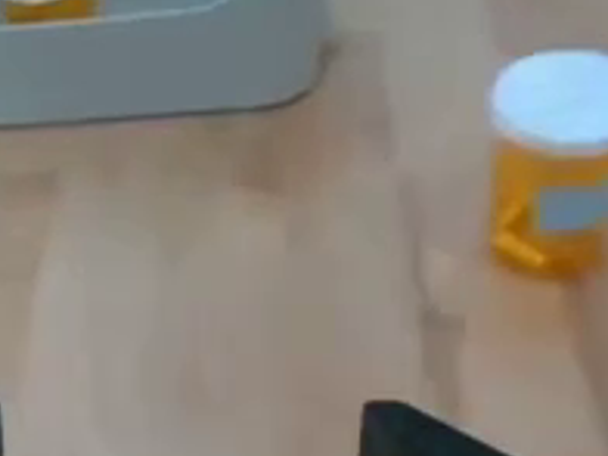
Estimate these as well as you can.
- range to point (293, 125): 0.435 m.
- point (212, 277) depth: 0.377 m.
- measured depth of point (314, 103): 0.444 m.
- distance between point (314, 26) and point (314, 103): 0.035 m.
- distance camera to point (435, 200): 0.400 m.
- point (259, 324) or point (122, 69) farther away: Point (122, 69).
